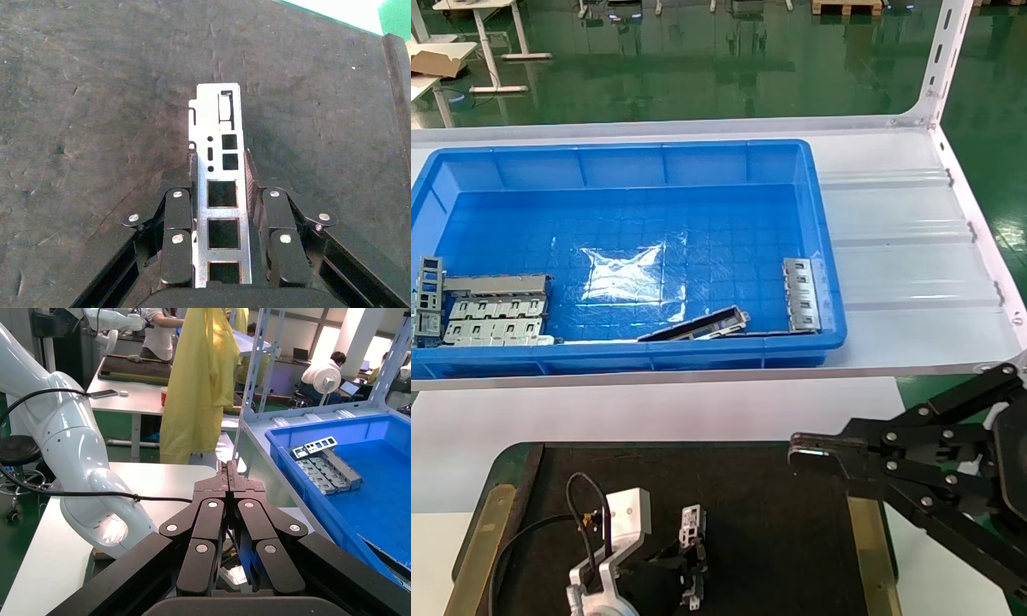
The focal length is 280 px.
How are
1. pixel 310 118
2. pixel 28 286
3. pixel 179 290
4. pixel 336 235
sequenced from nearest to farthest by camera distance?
pixel 179 290, pixel 336 235, pixel 28 286, pixel 310 118

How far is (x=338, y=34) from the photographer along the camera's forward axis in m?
0.274

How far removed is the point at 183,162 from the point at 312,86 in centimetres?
13.9

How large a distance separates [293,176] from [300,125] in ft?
0.145

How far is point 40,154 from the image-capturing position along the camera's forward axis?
15.0 cm

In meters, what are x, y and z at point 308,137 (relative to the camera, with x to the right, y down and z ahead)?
(0.083, -0.013, 0.226)

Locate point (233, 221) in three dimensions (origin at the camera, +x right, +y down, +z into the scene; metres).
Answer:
(0.015, 0.036, 0.147)

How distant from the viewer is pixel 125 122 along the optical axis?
6.79 inches

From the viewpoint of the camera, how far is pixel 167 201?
0.113 metres

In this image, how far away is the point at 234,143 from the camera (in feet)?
0.530

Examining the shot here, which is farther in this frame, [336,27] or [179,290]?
[336,27]

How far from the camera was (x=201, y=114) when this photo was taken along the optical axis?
0.165 m

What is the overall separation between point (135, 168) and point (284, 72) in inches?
5.88

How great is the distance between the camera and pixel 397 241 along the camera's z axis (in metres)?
0.232

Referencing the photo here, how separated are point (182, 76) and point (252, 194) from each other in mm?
105

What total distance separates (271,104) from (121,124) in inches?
4.59

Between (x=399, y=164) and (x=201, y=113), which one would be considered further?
(x=399, y=164)

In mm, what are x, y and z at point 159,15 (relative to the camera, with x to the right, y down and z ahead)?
(-33, -100, 203)

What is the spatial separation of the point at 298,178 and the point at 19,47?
20.2cm

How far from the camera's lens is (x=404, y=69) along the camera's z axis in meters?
0.290

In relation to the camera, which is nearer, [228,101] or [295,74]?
[228,101]

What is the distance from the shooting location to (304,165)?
8.53 inches

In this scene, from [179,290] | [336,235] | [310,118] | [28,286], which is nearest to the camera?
[179,290]
